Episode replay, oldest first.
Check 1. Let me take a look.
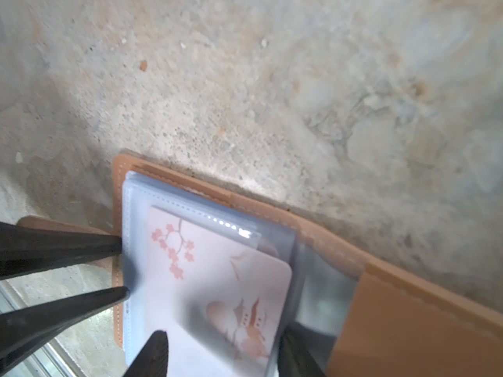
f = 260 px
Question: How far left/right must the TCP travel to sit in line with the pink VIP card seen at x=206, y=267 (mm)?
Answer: 6 mm left

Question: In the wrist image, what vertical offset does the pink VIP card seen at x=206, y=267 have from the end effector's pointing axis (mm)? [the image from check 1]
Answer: 19 mm up

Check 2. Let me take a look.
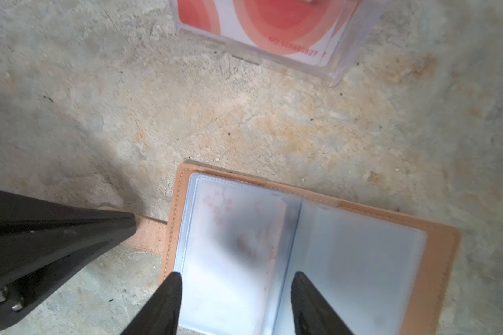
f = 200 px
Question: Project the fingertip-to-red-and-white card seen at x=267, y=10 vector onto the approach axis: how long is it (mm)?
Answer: about 60 mm

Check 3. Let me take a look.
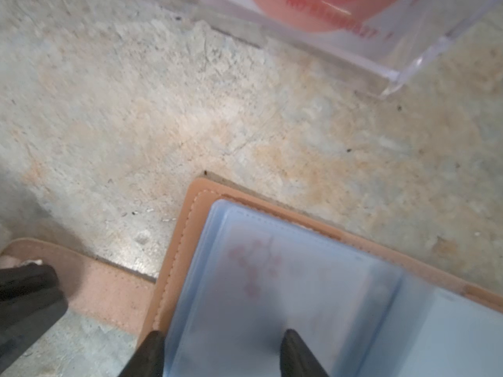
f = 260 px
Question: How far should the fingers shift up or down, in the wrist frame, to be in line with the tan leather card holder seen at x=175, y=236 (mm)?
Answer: 29 mm up

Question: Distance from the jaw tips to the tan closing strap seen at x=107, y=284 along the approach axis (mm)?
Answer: about 15 mm

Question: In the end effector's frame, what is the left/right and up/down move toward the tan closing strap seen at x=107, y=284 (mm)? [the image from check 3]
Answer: 45 mm left; 12 mm up

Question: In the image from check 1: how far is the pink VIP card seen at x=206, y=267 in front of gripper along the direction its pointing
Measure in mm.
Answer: about 16 mm

